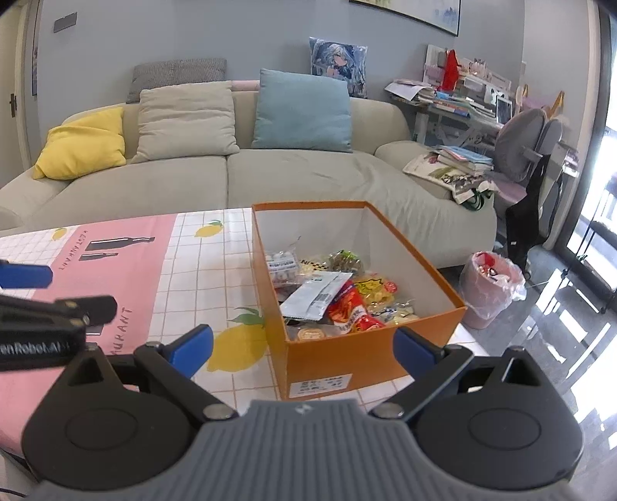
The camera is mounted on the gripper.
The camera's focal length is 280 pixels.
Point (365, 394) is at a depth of 0.324 m.
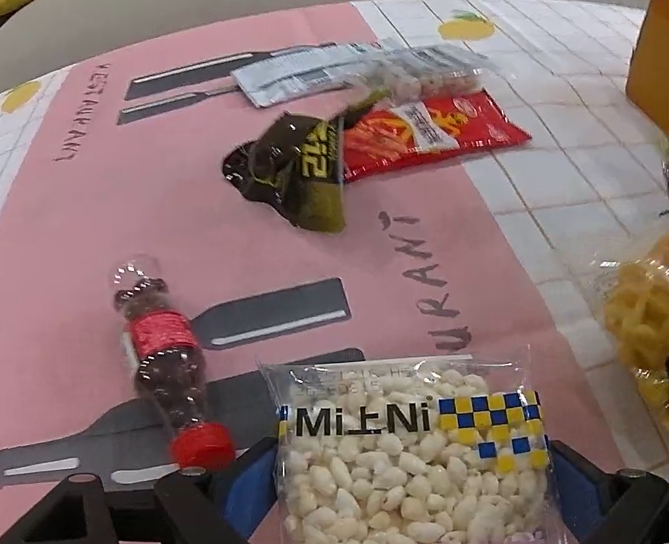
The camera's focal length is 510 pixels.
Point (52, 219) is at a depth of 0.280 m.
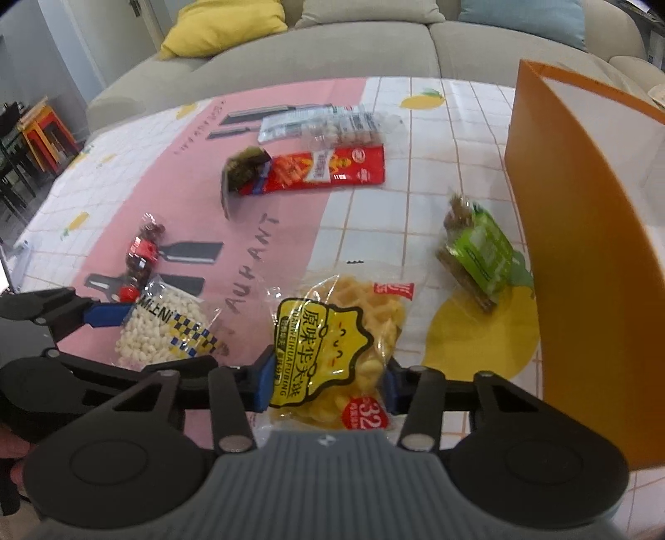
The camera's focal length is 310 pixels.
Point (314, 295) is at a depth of 0.139 m.
